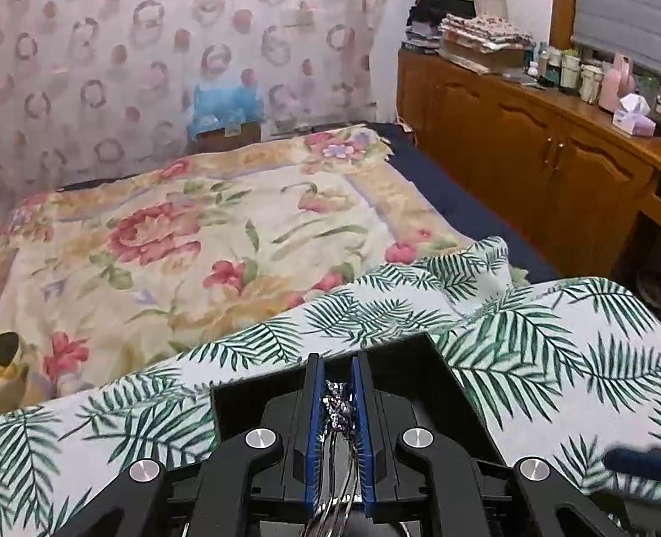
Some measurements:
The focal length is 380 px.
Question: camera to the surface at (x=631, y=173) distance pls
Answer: 85.5 centimeters

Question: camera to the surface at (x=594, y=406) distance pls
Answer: 22.0 centimeters

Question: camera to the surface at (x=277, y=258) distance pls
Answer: 81.1 centimeters

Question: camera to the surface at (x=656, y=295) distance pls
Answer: 97.7 centimeters

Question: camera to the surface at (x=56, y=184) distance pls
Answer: 158.5 centimeters

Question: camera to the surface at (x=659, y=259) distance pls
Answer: 98.0 centimeters

